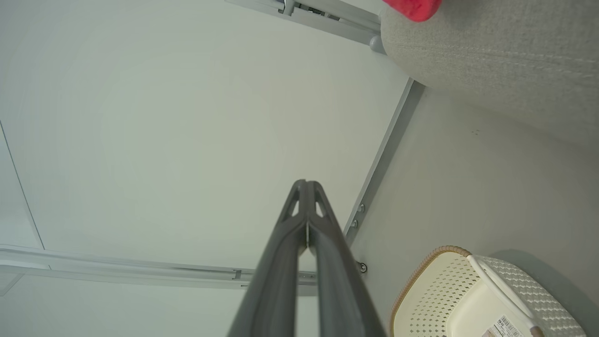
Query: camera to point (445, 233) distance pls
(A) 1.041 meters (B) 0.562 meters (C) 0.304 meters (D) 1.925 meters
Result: (B) 0.562 meters
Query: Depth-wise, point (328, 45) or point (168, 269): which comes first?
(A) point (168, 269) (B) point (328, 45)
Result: (B) point (328, 45)
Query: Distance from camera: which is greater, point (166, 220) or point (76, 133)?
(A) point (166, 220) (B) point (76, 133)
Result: (A) point (166, 220)
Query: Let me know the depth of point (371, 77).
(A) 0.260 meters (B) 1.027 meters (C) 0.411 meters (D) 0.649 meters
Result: (D) 0.649 meters
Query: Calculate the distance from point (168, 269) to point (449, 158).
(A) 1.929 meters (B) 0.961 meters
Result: (B) 0.961 meters
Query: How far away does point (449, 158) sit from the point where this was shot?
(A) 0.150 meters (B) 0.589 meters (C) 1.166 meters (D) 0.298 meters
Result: (B) 0.589 meters
